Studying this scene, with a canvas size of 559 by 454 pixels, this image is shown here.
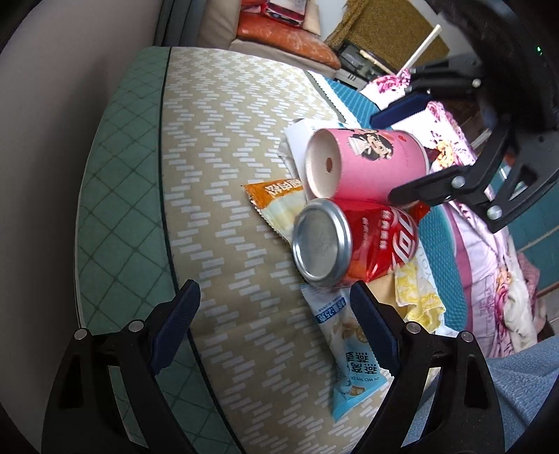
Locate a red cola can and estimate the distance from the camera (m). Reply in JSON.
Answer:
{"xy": [353, 241], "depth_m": 0.118}

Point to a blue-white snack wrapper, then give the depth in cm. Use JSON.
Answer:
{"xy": [346, 353], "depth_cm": 13.5}

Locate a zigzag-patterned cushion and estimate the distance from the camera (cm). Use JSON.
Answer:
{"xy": [224, 168], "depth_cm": 19.3}

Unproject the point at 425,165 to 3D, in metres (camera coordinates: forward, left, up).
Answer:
(0.134, -0.121, 0.049)

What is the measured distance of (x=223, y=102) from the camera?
0.762 ft

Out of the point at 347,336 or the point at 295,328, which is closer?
the point at 347,336

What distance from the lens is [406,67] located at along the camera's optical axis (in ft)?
2.359

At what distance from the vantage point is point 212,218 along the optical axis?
0.554 feet

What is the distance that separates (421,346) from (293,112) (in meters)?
0.308

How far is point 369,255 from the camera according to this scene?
12.4cm

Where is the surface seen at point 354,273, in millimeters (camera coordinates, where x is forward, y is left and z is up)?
(124, -50, -28)

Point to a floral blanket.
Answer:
(489, 279)

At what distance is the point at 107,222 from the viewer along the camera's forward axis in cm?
13.0

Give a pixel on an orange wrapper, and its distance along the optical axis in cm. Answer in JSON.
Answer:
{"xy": [276, 196], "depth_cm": 17.9}

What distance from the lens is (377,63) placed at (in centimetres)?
111.3

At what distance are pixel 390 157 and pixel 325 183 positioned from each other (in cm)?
5.1

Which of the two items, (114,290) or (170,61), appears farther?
(170,61)

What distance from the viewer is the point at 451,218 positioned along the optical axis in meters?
0.544

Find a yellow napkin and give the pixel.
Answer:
(419, 300)

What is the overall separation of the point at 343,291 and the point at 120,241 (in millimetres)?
170

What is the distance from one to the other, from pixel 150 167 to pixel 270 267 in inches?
5.40

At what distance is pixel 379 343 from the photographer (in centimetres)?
7.1

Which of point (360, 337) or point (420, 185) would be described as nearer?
point (420, 185)
